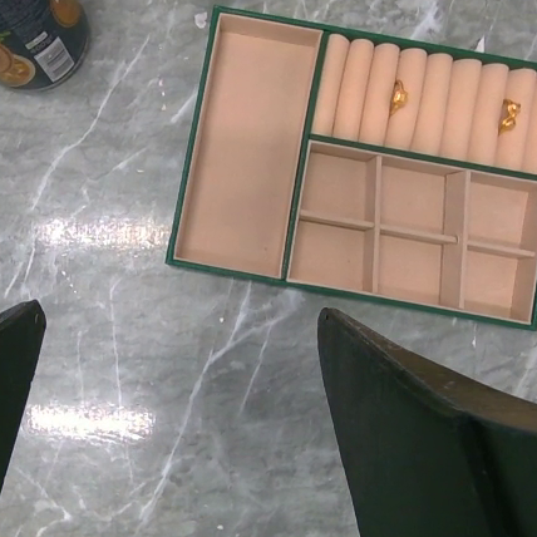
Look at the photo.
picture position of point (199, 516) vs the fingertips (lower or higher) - lower
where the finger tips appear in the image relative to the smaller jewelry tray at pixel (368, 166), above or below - below
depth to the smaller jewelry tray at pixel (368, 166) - 29.7 centimeters
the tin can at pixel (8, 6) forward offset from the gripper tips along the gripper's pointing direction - 14.6 centimeters
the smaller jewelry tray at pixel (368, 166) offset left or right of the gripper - 10.7 centimeters right
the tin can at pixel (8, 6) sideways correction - 8.2 centimeters left
